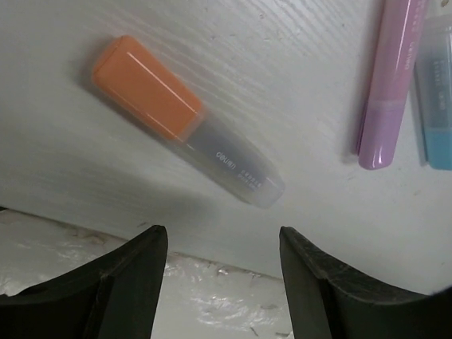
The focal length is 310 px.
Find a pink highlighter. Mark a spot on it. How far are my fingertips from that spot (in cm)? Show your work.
Where the fingertips would meet: pixel (222, 225), depth: about 14.9 cm
Pink highlighter: pixel (392, 84), depth: about 17.5 cm
Ahead = object depth - fingertip depth = 17.5 - 14.9 = 2.6 cm
Right of the fingertips: about 9.5 cm
Down from the fingertips: about -7.7 cm
Total distance = sqrt(ahead^2 + right^2 + down^2) = sqrt(2.6^2 + 9.5^2 + (-7.7)^2) = 12.5 cm
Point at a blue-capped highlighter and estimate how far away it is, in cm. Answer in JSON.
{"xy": [442, 91], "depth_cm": 19.9}
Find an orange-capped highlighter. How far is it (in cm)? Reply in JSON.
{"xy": [181, 119], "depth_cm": 13.9}
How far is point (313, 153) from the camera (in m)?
0.20
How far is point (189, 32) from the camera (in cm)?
13.3
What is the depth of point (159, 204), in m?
0.17
